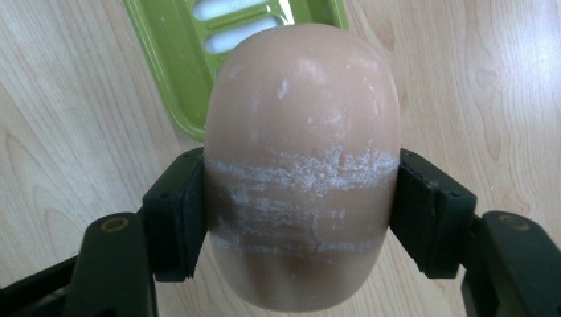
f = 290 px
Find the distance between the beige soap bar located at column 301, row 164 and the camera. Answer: 6.6 cm
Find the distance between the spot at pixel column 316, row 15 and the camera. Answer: 13.8 cm
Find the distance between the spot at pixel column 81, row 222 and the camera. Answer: 17.0 cm
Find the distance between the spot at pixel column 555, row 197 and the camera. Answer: 20.0 cm
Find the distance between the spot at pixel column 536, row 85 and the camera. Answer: 18.3 cm
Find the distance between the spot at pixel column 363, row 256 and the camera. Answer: 7.6 cm
